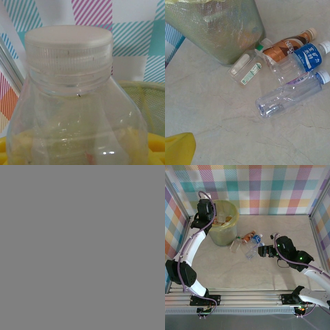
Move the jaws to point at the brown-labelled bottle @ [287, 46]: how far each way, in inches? Right 2.5 inches, up 0.1 inches
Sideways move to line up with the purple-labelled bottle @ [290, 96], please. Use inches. Right 2.6 inches
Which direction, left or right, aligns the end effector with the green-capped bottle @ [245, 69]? Left
